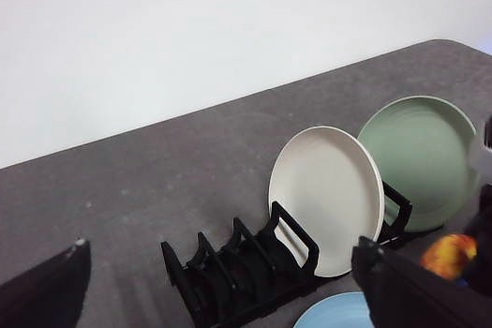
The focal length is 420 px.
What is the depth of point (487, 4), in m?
1.126
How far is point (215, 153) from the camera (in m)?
0.833
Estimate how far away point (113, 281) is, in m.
0.612
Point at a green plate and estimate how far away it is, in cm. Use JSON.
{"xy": [417, 138], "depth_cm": 63.5}
